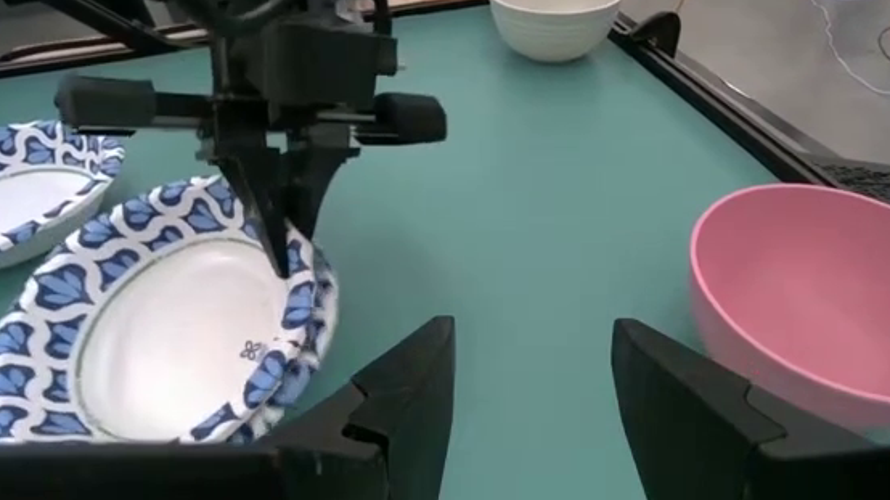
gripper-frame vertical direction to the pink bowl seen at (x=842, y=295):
down
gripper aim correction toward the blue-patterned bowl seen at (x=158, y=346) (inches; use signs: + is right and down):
[-8.1, +4.1]
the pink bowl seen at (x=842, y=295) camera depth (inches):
12.6
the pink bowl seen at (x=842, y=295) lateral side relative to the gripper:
right
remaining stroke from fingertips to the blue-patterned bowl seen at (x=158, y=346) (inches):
6.8
